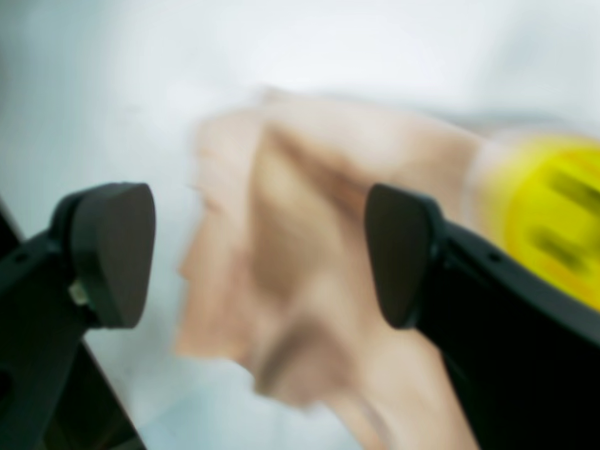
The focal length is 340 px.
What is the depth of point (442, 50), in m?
0.215
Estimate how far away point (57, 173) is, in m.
0.369
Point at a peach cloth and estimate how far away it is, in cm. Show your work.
Position in the image: (295, 154)
Opposite edges: (326, 403), (330, 99)
Span in pixels = √((330 - 326)² + (403 - 99)²) = 304 px
Physical span ≈ 20.2 cm
Distance from the camera = focal length × physical span / span in pixels = 340 × 20.2 / 304 = 22.6 cm
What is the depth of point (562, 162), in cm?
17.9
